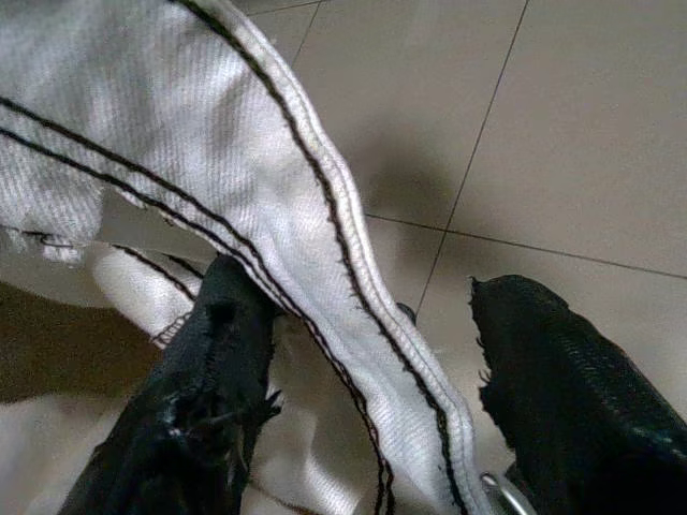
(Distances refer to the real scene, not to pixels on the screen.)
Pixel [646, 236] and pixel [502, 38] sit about 47cm from each other.
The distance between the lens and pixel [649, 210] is 61cm.
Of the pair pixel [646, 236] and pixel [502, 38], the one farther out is pixel [502, 38].
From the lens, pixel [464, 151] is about 80cm away.
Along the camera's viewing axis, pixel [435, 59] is 88cm out.
